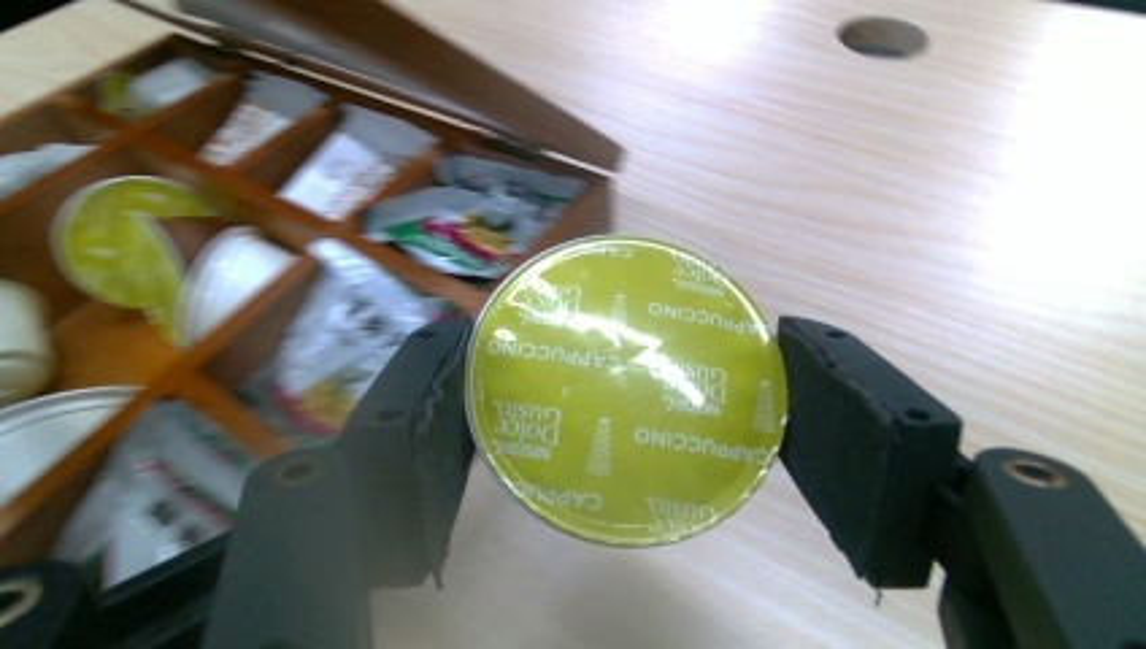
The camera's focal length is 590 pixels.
How wide is the round yellow-green foil-topped coffee capsule near (625, 385) from the gripper's point of view? Answer in a sentence.
That'd be about 0.05 metres.

How far from the camera would you say the round yellow-green foil-topped coffee capsule near (625, 385) is? Tell me briefly.
0.09 metres from the camera.

